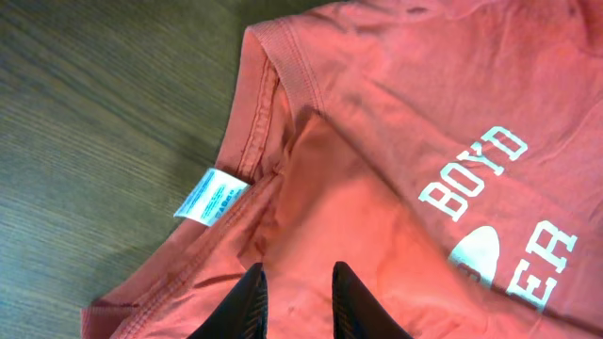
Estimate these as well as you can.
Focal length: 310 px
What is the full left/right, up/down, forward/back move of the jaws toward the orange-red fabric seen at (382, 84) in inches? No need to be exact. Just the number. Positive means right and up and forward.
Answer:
(2, 1, 6)
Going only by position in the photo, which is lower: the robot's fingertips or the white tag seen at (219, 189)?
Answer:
the robot's fingertips
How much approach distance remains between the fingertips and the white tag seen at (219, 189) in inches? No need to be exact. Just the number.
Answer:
4
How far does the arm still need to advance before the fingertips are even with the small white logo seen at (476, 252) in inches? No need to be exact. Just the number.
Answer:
5
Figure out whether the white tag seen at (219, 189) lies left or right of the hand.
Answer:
left
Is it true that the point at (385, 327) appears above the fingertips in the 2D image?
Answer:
no
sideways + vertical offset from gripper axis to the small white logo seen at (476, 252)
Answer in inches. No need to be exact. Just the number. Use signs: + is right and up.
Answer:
(6, -4)
